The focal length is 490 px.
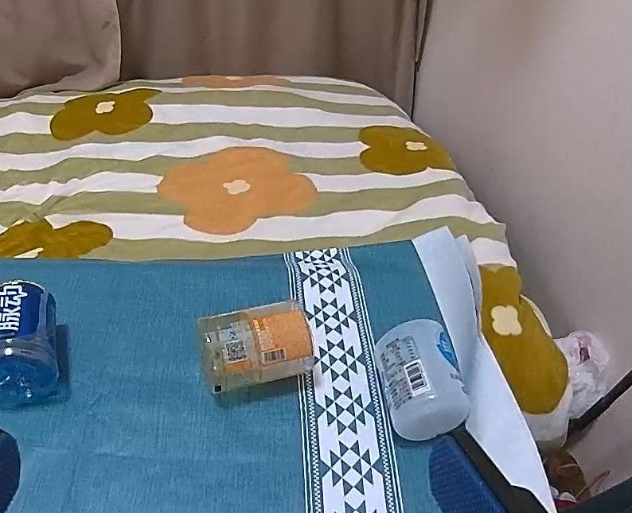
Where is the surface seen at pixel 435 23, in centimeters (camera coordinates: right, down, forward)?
(37.1, -66.9, 127.8)

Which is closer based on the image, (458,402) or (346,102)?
(458,402)

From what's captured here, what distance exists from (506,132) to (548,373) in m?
0.635

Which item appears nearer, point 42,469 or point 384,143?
point 42,469

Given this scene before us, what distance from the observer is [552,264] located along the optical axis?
3.027 feet

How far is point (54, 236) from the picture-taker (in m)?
0.761

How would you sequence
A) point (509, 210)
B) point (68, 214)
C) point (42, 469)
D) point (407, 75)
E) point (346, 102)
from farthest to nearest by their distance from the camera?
point (407, 75) > point (346, 102) > point (509, 210) > point (68, 214) > point (42, 469)

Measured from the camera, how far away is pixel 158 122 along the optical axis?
1049 mm

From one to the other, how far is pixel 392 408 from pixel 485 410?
69mm

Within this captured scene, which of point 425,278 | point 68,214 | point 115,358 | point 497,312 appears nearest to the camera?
point 115,358

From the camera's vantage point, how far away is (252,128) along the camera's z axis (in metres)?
1.070

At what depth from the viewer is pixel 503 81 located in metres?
1.028

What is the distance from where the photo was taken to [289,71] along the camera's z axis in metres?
1.472

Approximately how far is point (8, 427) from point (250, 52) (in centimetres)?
134.4

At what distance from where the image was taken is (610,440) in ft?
2.372

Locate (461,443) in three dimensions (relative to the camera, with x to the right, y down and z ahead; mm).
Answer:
(35, 42, 104)

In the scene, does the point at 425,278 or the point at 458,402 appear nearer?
the point at 458,402

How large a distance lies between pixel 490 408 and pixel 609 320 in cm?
58.8

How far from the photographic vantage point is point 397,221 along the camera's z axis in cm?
83.4

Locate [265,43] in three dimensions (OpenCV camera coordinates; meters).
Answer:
(-0.132, -0.658, 1.405)

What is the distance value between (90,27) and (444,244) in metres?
1.122

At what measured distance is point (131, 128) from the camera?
102.5cm

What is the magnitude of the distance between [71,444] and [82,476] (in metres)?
0.029
